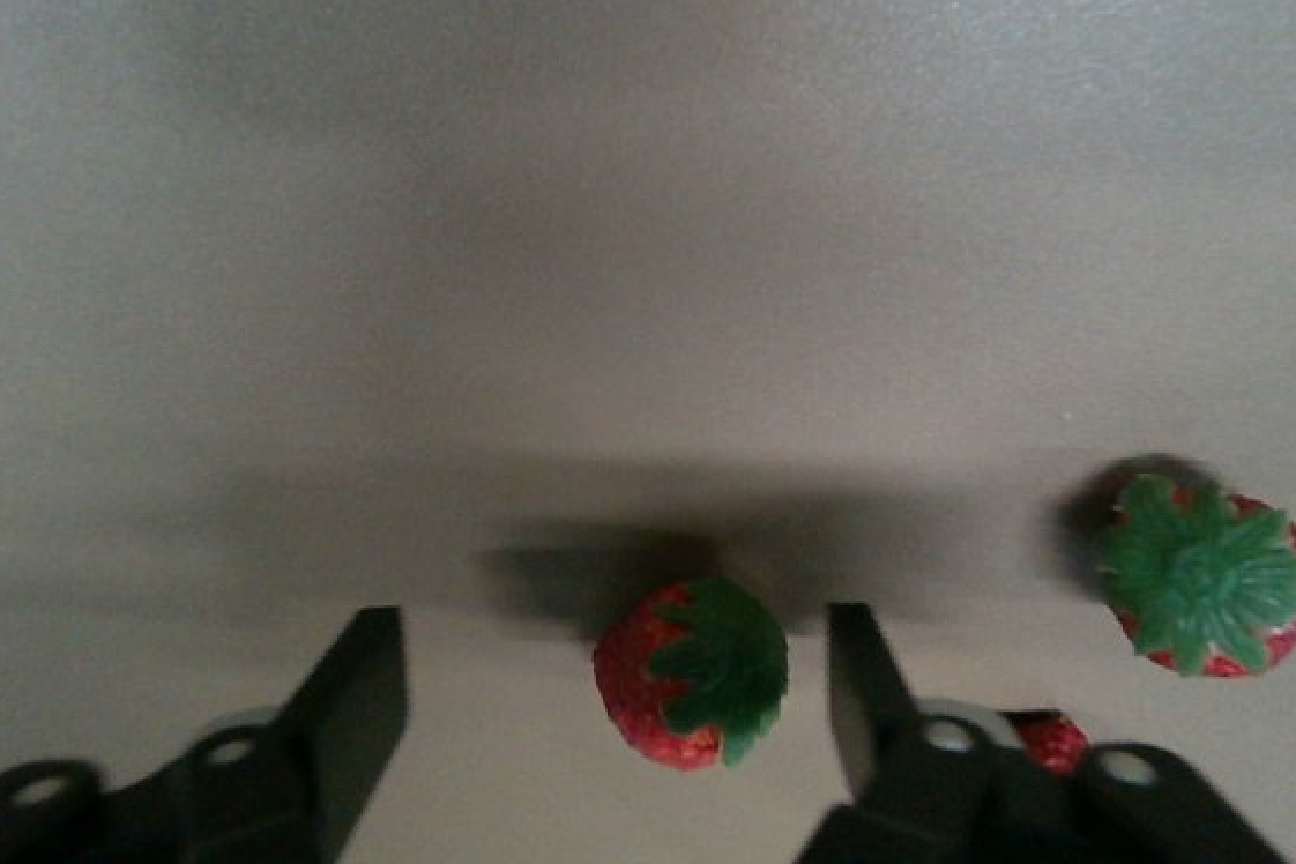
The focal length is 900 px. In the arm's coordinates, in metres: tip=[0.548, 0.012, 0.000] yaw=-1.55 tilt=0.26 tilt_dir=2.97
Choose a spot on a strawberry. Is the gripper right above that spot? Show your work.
Strawberry: at (694, 668)
Spot straight below the gripper: (616, 638)
Offset right in the image ≈ 0.014 m
Offset up in the image ≈ 0.008 m, after correcting for the viewing angle (in raw pixels, the point is below the landing spot)
Image right, in the arm's axes = (cos(yaw), sin(yaw)) = (cos(-1.55), sin(-1.55)) = (0.021, -1.000)
Image up, in the arm's axes = (-sin(yaw), cos(yaw)) = (1.000, 0.021)
Move = offset right · image right + offset up · image up = 0.014 · (0.021, -1.000) + 0.008 · (1.000, 0.021) = (0.008, -0.014) m
New position = tip + move = (0.548, 0.012) + (0.008, -0.014) = (0.556, -0.002) m
Distance to move = √(0.008² + (-0.014)²) = 0.016 m
Lined up (within 0.02 m)? 0.016 < 0.02, so yes
